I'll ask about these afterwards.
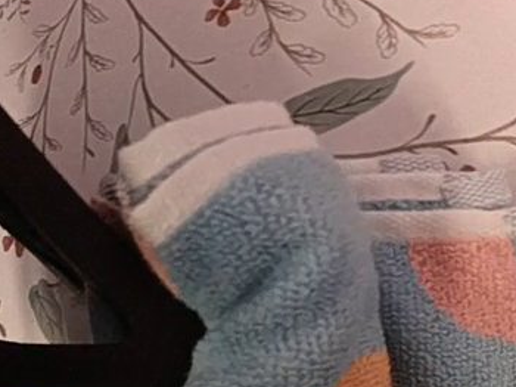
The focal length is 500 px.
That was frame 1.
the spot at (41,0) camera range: 190 millimeters
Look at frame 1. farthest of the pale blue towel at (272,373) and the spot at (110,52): the spot at (110,52)
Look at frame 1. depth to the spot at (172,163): 81 millimeters
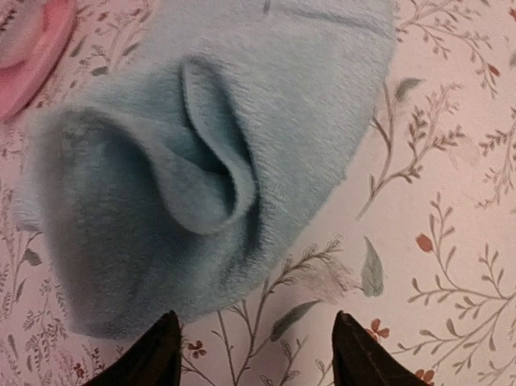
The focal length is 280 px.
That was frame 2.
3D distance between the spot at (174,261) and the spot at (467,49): 234 millimeters
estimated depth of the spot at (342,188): 142 millimeters
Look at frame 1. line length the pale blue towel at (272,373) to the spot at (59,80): 140 millimeters
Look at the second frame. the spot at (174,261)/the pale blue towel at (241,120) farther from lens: the spot at (174,261)
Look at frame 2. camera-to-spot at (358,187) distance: 140 millimeters
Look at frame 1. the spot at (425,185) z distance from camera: 107 millimeters
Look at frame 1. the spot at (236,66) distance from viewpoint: 142 millimeters
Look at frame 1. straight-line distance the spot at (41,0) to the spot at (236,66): 108 millimeters
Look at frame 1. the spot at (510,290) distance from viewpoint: 93 millimeters
